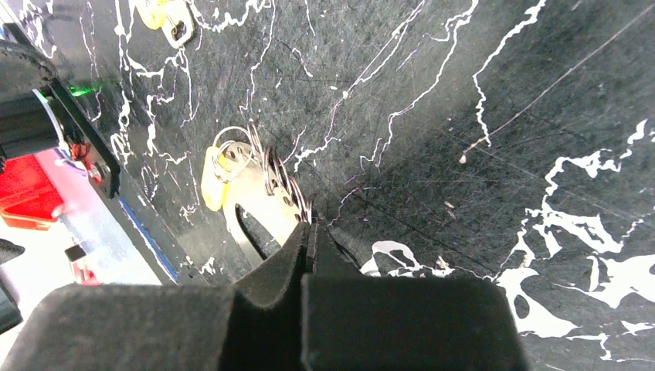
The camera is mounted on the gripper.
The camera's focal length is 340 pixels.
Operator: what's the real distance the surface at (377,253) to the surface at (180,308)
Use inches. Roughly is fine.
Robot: Close to 5 in.
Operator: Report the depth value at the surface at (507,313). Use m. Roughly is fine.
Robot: Depth: 0.03 m.
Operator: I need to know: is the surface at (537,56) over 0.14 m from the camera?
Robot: no
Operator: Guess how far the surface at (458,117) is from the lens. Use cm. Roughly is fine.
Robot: 10 cm.
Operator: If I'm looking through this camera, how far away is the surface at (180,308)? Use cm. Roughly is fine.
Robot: 3 cm or so.
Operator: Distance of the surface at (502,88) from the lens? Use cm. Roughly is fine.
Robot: It's 9 cm away.
